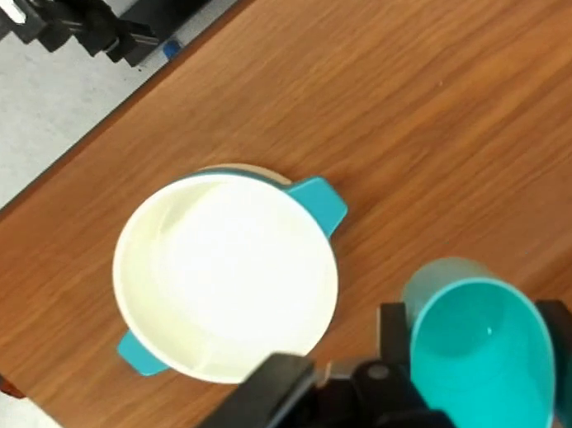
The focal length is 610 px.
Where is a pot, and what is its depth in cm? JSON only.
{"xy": [229, 278], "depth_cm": 40.1}
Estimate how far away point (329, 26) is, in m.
0.35
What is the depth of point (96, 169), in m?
0.37
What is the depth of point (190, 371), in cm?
35.1
